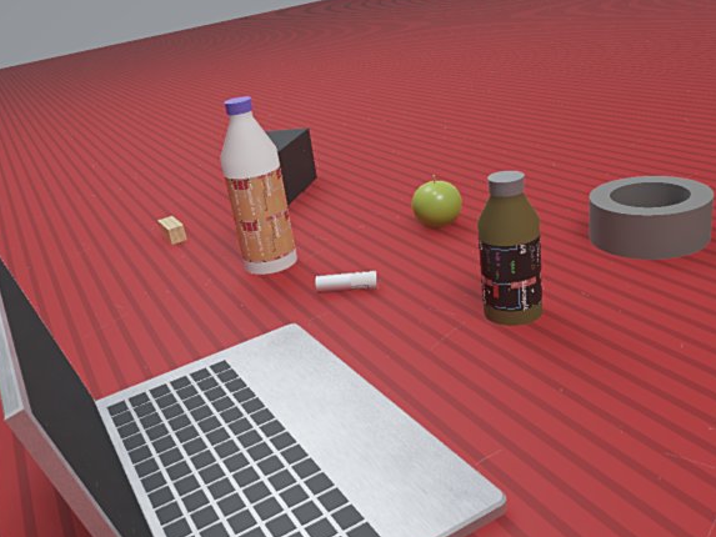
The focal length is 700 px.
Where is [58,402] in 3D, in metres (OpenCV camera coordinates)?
(-0.160, 0.072, 0.364)

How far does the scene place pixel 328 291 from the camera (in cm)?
75.3

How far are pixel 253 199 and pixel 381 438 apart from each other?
14.66 inches

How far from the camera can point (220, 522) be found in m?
0.446

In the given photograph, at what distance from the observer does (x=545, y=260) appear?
29.89 inches

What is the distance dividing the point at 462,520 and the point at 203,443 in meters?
0.205

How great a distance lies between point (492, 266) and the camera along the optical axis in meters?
0.629

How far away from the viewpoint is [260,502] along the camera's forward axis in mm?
459

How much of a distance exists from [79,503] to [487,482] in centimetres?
26.1

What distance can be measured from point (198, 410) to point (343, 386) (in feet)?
0.394

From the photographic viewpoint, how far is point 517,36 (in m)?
2.178

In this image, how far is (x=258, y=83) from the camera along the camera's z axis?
7.078 ft

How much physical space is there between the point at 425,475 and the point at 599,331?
0.238 m

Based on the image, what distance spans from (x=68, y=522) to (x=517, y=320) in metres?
0.406

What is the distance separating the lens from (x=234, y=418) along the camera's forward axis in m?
0.547

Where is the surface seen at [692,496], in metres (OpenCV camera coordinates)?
(0.201, 0.138, 0.440)

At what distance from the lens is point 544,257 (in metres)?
0.765

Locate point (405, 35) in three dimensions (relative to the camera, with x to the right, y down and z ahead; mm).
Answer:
(174, -867, 2632)
